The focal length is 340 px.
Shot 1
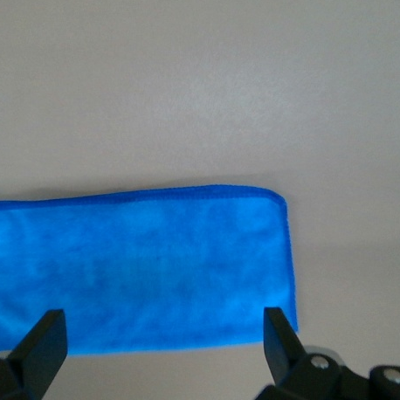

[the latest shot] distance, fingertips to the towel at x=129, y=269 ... 0.154 metres
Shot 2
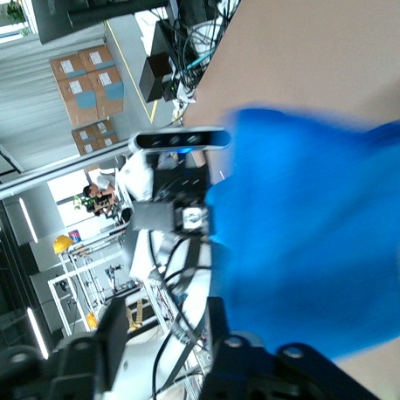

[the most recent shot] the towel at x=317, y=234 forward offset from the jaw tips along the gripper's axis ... 0.050 metres
